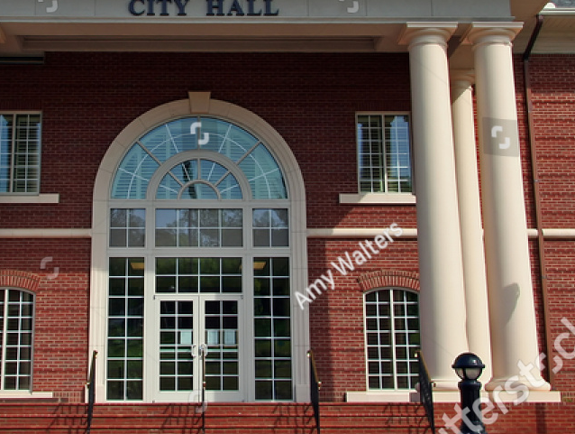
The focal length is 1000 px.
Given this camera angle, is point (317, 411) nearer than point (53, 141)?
Yes

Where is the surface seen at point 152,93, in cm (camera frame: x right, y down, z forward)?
(-283, -260, 2074)

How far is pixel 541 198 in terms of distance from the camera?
21346mm

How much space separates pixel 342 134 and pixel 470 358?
11.6m

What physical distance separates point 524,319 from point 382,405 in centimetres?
286

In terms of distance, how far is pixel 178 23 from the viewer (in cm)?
1753

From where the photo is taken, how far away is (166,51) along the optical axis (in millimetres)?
20650

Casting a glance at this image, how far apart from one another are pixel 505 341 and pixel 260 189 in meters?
5.93

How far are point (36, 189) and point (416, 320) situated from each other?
27.0 feet

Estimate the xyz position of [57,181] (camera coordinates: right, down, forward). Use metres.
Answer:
(-4.74, -0.72, 20.22)

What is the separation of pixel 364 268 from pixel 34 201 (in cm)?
686

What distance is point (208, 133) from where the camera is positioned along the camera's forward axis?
820 inches

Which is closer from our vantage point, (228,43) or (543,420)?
(543,420)

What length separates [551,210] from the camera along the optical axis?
2130cm

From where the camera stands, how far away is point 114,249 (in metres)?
20.2

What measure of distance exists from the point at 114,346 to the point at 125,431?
3.46 metres

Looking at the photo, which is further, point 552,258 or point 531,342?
point 552,258

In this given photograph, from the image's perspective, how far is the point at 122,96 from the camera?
20.7 m

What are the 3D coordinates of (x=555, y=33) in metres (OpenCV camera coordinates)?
(5.69, -3.92, 21.72)

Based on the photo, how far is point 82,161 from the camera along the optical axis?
66.8ft

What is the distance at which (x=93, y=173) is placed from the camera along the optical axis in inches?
799
